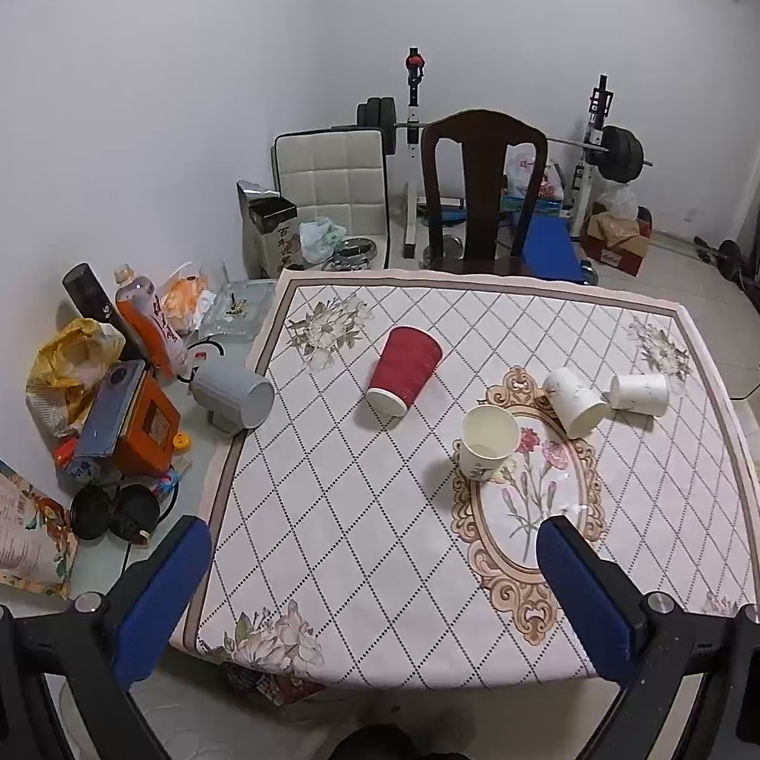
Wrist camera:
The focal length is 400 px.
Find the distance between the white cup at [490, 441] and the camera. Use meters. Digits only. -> 0.44
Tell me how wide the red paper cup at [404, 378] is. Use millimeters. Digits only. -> 71
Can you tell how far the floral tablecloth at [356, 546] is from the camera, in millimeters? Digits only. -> 451
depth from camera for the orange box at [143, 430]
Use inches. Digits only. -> 19
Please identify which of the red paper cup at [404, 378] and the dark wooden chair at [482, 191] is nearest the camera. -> red paper cup
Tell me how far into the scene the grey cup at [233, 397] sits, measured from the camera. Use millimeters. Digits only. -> 504
